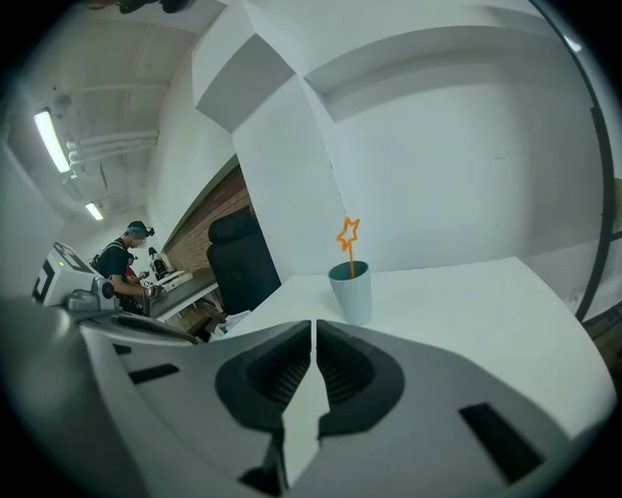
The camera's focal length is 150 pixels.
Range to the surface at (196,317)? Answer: It's roughly 2050 millimetres from the lens.
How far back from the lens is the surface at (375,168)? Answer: The camera is 496 millimetres from the surface at (375,168).
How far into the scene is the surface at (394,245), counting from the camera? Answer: The surface at (394,245) sits about 566 millimetres away.
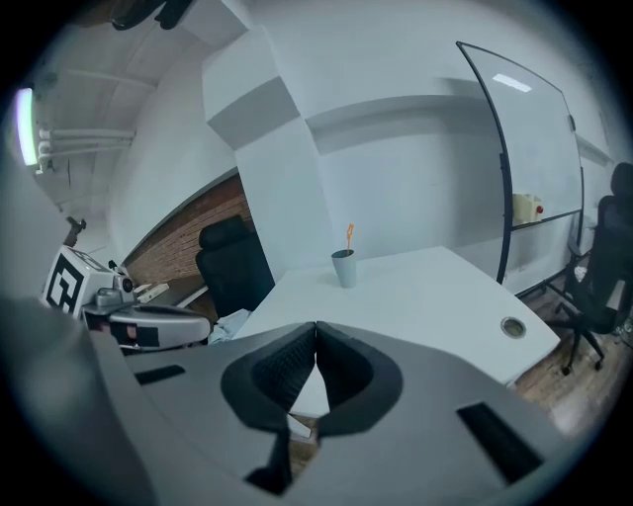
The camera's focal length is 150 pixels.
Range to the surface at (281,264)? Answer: It's roughly 800 millimetres from the lens.
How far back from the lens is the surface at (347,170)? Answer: The camera is 725 millimetres from the surface at (347,170).
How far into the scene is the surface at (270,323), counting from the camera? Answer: The surface at (270,323) sits about 415 millimetres away.
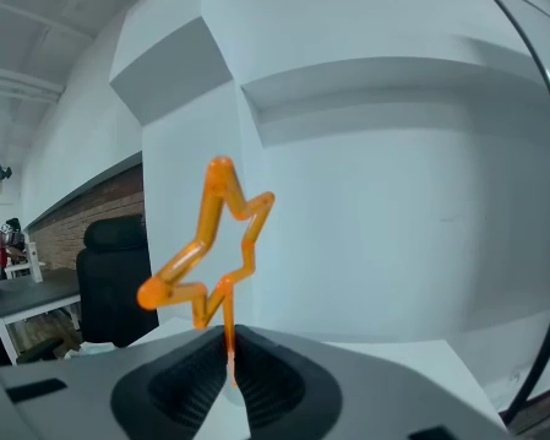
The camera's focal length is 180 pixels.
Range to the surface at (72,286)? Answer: It's roughly 678 millimetres from the lens.
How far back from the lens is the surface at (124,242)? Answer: The camera is 642 millimetres from the surface at (124,242).
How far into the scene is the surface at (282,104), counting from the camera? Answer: The surface at (282,104) sits about 603 millimetres away.
